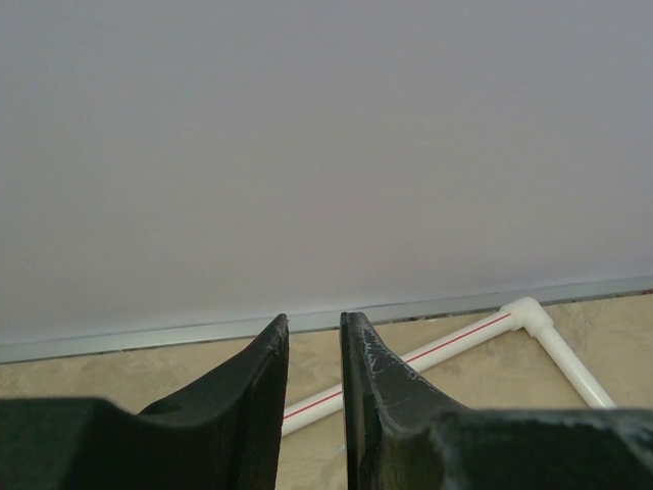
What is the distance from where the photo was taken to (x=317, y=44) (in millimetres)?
296

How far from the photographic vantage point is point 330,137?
1.178ft

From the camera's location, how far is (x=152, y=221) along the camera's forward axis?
406 mm

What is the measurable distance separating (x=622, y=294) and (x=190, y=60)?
2.046ft

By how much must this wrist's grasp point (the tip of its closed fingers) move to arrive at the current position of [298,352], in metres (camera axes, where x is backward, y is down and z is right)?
(-0.382, 0.103, -0.032)

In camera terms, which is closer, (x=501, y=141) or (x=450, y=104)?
(x=450, y=104)

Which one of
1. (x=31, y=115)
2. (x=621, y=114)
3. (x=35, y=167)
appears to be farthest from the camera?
(x=621, y=114)

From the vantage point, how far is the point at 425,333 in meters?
0.548

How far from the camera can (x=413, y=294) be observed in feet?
1.875

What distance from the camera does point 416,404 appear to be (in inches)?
2.94

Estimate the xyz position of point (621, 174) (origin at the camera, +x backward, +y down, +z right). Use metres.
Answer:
(-0.443, -0.074, 0.310)

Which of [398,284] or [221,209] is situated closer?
[221,209]

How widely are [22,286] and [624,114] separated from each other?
1.982 feet

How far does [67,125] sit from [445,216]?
34.4cm

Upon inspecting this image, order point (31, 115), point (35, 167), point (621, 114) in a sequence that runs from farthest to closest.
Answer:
point (621, 114)
point (35, 167)
point (31, 115)

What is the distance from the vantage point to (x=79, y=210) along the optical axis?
1.266 feet

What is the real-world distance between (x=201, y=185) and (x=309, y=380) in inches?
10.19

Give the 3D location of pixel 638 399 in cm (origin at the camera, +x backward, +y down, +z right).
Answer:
(-49.9, 18.4, 37.1)

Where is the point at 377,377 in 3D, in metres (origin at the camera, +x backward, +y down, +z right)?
(-0.090, 0.027, 0.011)

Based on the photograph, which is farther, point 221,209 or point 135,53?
point 221,209

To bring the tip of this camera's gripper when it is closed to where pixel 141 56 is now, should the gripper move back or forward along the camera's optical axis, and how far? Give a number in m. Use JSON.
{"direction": "forward", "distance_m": 0.141}

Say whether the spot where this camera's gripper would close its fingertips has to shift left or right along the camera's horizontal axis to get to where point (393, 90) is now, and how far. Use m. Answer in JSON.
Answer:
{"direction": "right", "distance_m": 0.052}

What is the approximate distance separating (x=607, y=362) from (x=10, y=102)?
0.653 m

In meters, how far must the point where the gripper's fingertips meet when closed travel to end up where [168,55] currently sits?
0.231

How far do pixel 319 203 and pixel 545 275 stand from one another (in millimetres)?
356

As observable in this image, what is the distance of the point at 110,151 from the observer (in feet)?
1.124

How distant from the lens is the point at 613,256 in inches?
22.54
